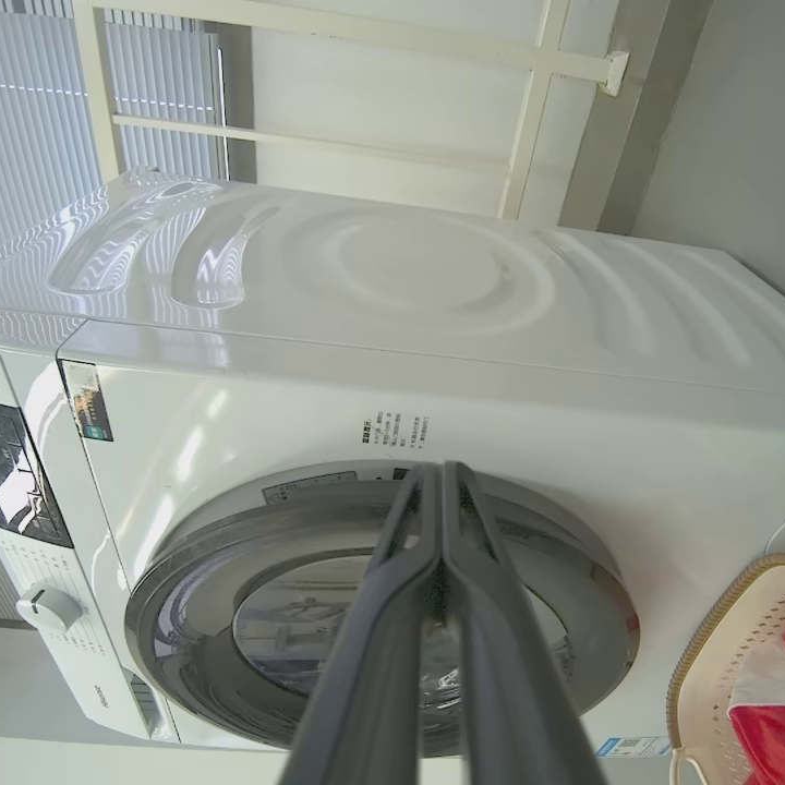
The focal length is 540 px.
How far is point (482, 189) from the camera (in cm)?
127.3
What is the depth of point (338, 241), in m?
0.594
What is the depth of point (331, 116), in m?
1.179
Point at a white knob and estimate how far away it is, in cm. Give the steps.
Pixel: (48, 608)
Edge pixels: (24, 592), (71, 625)
Size in pixels = √((71 - 24)² + (625 - 592)²) = 57 px
Real size ≈ 5.3 cm
Depth = focal length × real size / size in pixels = 540 × 5.3 / 57 = 50.2 cm
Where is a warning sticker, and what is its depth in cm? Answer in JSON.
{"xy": [82, 377], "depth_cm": 37.4}
